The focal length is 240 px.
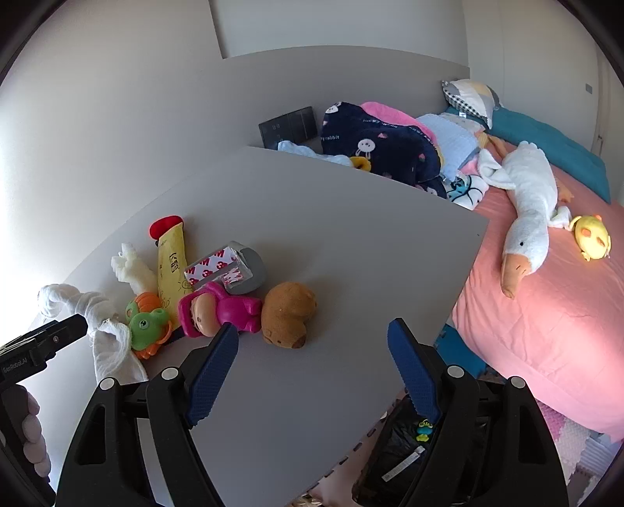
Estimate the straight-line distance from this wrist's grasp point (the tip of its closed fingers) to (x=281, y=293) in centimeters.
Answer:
3.8

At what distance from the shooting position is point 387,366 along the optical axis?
0.141 m

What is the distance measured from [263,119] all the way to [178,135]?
0.201 m

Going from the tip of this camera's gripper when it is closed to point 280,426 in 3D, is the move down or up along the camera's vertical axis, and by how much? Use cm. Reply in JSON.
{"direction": "down", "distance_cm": 6.6}

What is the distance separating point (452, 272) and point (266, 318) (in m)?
0.155

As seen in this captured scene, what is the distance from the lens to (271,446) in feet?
0.377

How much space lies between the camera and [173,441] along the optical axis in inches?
1.64

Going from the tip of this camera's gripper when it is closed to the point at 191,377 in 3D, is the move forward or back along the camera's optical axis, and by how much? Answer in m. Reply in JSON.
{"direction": "back", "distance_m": 0.058}

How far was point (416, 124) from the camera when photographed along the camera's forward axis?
1.519ft

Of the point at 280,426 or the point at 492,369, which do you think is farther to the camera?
the point at 492,369

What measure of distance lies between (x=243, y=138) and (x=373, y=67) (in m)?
0.568

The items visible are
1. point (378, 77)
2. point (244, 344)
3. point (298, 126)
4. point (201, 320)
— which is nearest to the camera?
point (201, 320)

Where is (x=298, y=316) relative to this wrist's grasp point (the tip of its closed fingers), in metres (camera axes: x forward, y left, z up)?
(0.023, 0.009, 0.001)

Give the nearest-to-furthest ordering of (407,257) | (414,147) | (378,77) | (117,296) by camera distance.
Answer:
(407,257) < (117,296) < (414,147) < (378,77)

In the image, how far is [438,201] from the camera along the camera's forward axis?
0.801ft

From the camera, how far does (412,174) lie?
416mm

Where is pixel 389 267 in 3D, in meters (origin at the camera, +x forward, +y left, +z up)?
(0.195, -0.066, -0.004)

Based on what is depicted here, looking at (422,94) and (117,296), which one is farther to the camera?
(422,94)

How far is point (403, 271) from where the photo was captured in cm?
18.9

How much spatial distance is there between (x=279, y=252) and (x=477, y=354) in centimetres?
83.5

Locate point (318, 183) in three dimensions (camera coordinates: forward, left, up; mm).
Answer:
(304, -9, 104)

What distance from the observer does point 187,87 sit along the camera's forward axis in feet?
1.035

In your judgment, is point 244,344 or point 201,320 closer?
point 201,320

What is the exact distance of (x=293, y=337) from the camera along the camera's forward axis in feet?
0.484

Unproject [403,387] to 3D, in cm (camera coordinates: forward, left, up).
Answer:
(13.0, -5.8, -8.0)

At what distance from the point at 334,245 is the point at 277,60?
49.5 centimetres

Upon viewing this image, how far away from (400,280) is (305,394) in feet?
0.371
